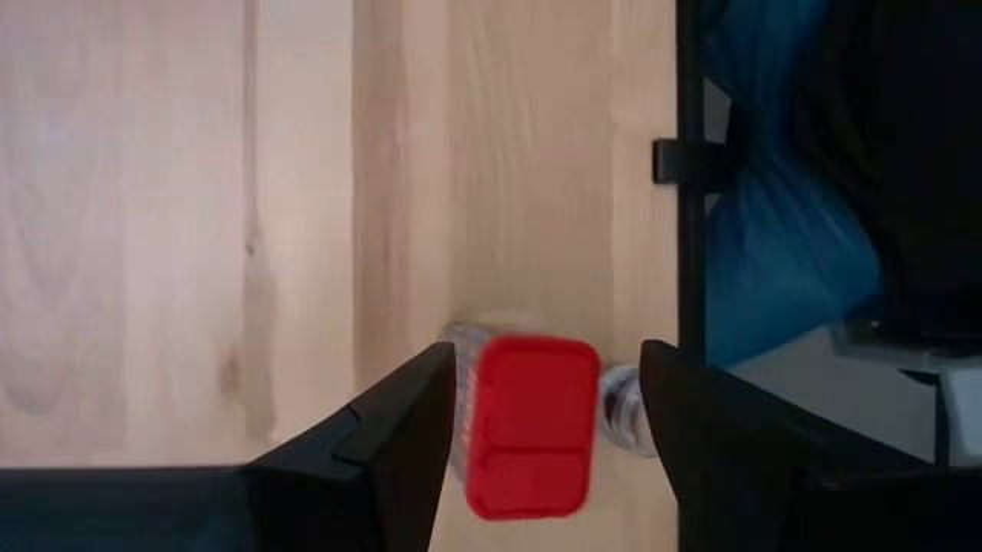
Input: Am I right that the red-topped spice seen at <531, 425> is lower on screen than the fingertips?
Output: yes
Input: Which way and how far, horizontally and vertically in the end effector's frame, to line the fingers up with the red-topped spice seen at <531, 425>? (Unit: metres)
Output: right 0.003; down 0.053
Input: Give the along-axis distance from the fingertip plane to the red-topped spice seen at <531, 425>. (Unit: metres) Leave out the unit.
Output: 0.052
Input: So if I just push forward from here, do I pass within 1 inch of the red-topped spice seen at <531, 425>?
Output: no
